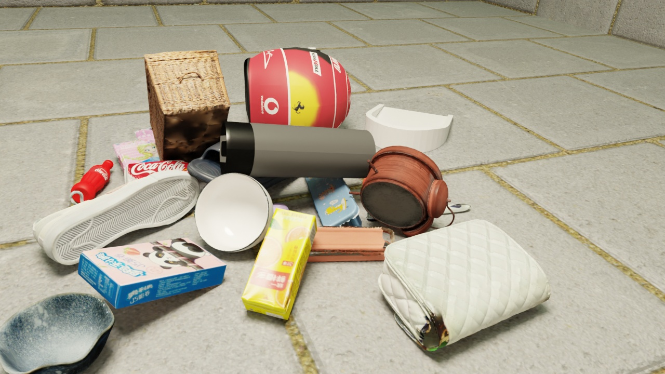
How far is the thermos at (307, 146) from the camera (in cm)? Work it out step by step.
Edges: (221, 145), (374, 154)
True size across the line of sight ≈ 24.4 cm
Size in the image = √((374 - 221)² + (154 - 145)²) = 153 px
Focal length ≈ 480 px
Depth = focal length × true size / size in the image = 480 × 24.4 / 153 = 76.5 cm
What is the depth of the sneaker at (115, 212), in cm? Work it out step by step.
Edges: (41, 247), (198, 182)
True size across the line of sight ≈ 25.4 cm
Size in the image = √((198 - 41)² + (247 - 182)²) = 170 px
Depth = focal length × true size / size in the image = 480 × 25.4 / 170 = 71.7 cm
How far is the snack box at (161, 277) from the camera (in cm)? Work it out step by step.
Edges: (87, 282), (224, 263)
True size across the line of sight ≈ 17.2 cm
Size in the image = √((224 - 87)² + (282 - 263)²) = 138 px
Depth = focal length × true size / size in the image = 480 × 17.2 / 138 = 59.8 cm
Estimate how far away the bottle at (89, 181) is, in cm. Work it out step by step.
Edges: (112, 161), (72, 203)
True size across the line of sight ≈ 10.1 cm
Size in the image = √((112 - 72)² + (203 - 161)²) = 58 px
Depth = focal length × true size / size in the image = 480 × 10.1 / 58 = 83.6 cm
